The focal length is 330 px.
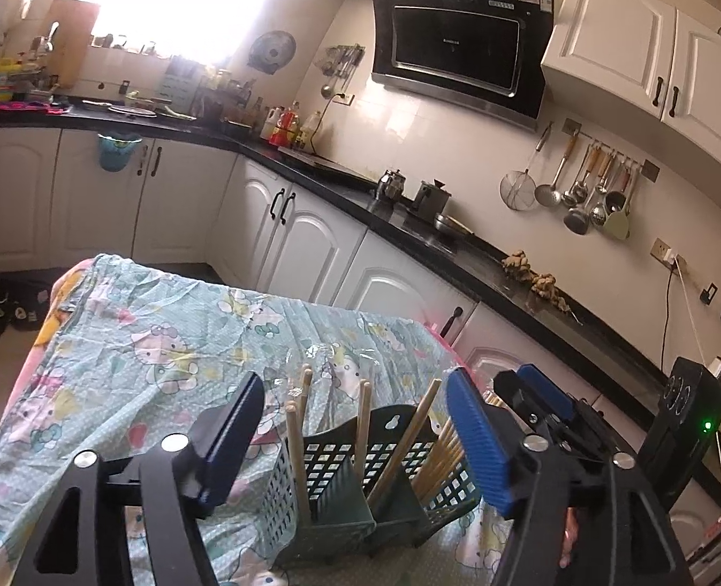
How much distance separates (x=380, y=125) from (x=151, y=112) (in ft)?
3.769

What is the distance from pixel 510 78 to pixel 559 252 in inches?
28.32

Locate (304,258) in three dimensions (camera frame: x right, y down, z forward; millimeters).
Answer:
(-198, -121, 1154)

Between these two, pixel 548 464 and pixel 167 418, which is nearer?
pixel 548 464

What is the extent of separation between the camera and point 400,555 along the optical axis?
0.270 metres

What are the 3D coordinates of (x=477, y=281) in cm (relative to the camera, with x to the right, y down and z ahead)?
(28.4, -2.9, 76.6)

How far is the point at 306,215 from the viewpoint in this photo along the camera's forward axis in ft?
3.712

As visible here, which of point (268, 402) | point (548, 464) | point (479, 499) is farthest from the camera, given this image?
point (268, 402)

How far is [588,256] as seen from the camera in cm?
104.2

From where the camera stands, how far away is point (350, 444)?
256mm

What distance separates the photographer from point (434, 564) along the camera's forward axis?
268 mm

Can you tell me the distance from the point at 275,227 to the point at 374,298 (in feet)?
1.737

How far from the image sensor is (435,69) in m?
1.221

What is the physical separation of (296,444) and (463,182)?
136.7 cm

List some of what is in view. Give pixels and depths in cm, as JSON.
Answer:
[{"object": "light green cartoon-print cloth", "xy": [136, 343], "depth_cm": 36.6}, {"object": "dark green slotted utensil basket", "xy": [335, 487], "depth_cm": 26.0}]

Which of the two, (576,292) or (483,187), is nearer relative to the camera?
(576,292)

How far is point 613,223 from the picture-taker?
3.000 ft

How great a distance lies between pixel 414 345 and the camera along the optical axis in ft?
2.323
